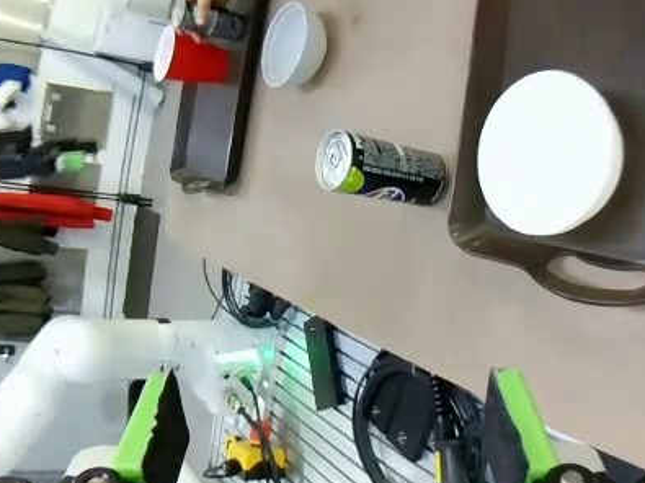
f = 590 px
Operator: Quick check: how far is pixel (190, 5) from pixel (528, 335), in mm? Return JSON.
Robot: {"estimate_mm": 779}
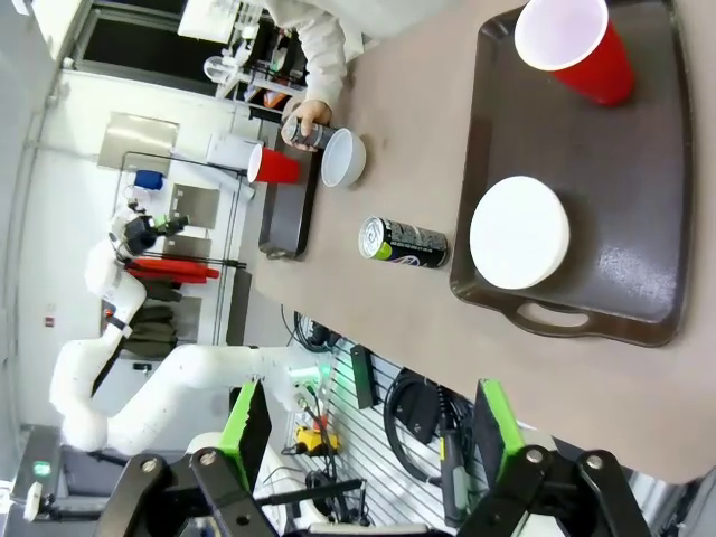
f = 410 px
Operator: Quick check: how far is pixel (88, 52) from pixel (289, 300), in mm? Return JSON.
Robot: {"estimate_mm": 4723}
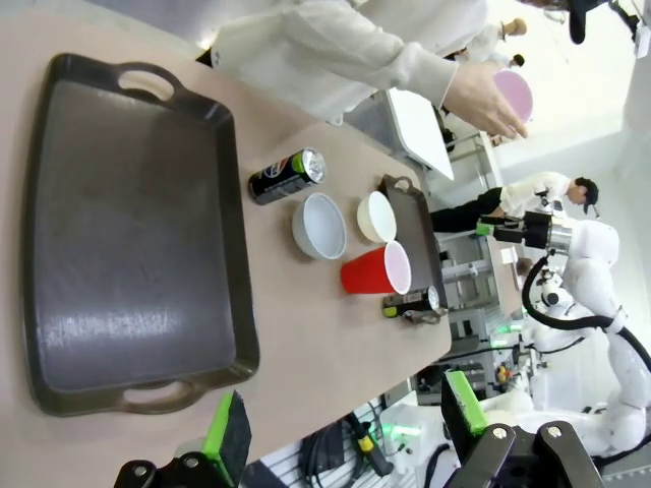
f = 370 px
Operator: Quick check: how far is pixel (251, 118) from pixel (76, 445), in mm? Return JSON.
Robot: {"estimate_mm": 530}
